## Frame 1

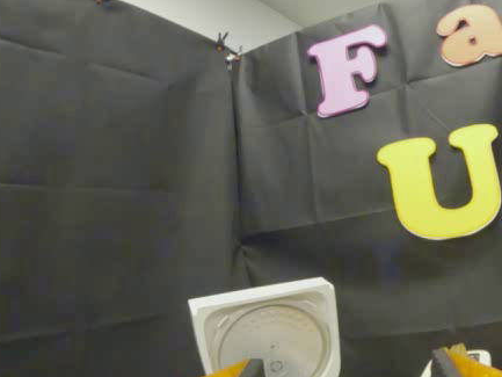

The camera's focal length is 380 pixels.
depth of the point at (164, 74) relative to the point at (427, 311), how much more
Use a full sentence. The range offset of the point at (164, 74) beyond the point at (427, 311) is 40.6 cm.
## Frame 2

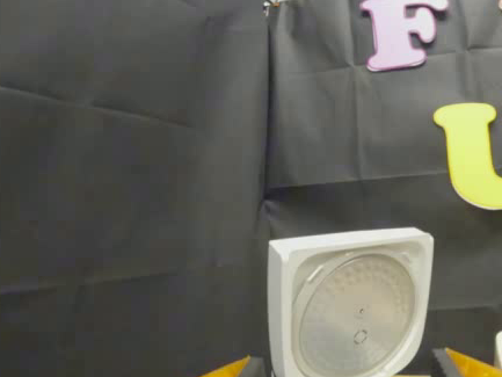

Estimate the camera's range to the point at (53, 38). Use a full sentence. The distance between the lens and the point at (53, 38) is 66.5 cm.
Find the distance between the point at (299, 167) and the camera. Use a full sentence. Looking through the camera, the point at (299, 167) is about 113.3 cm away.
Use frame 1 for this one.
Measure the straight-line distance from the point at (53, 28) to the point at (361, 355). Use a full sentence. Measured in 3D, the distance from the point at (53, 28) to the point at (361, 355) is 150.6 cm.
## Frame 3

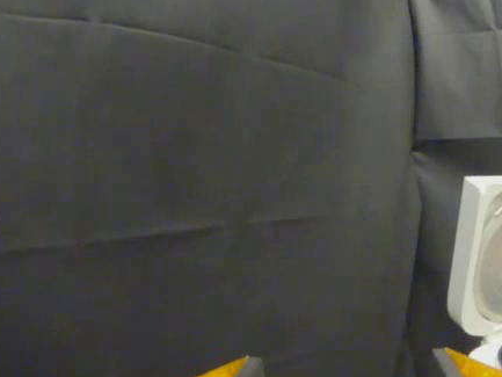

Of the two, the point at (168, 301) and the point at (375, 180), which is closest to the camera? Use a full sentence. Between the point at (168, 301) and the point at (375, 180), the one closer to the camera is the point at (168, 301).
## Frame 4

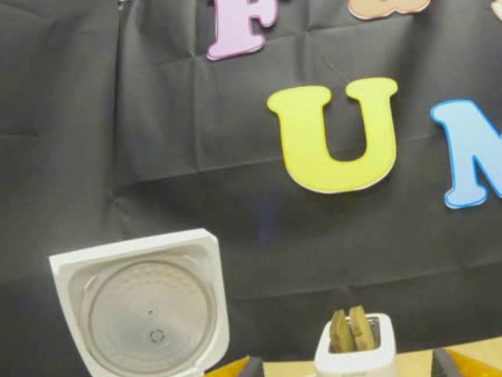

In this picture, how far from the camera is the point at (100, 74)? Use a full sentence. The distance from the camera to the point at (100, 74) is 118.2 cm.
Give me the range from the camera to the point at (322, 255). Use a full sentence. The point at (322, 255) has a depth from the camera of 94.7 cm.
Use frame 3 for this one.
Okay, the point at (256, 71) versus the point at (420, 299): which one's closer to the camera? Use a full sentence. For the point at (256, 71) versus the point at (420, 299), closer to the camera is the point at (256, 71).
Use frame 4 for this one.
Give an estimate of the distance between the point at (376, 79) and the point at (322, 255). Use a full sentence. Between the point at (376, 79) and the point at (322, 255), the distance is 55.6 cm.
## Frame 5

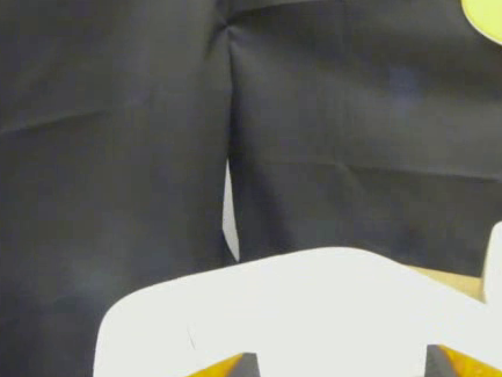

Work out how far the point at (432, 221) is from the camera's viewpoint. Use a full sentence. Looking through the camera, the point at (432, 221) is about 69.2 cm away.
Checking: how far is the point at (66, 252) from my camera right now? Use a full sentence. The distance between the lens and the point at (66, 252) is 71.3 cm.
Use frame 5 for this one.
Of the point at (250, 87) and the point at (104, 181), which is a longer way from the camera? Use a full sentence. Between the point at (250, 87) and the point at (104, 181), the object deeper in the scene is the point at (250, 87).
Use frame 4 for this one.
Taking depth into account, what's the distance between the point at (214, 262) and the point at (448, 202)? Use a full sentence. A straight line from the point at (214, 262) to the point at (448, 202) would be 62.3 cm long.
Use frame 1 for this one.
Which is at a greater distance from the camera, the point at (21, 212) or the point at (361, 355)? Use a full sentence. Looking at the point at (21, 212) and the point at (361, 355), the one further back is the point at (361, 355).
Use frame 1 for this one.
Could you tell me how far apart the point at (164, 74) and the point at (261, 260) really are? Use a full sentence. Taking depth into account, the point at (164, 74) and the point at (261, 260) are 83.0 cm apart.
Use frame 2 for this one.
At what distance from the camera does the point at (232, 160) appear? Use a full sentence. The point at (232, 160) has a depth from the camera of 110.1 cm.
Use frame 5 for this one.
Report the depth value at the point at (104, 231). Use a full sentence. Along the camera's viewing axis, the point at (104, 231) is 77.2 cm out.
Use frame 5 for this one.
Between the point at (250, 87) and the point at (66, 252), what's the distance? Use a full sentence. From the point at (250, 87) to the point at (66, 252) it is 60.0 cm.
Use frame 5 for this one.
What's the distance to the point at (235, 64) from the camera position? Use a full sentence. The picture puts the point at (235, 64) at a depth of 89.0 cm.
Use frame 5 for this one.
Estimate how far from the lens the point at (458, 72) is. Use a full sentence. The distance between the lens and the point at (458, 72) is 57.2 cm.
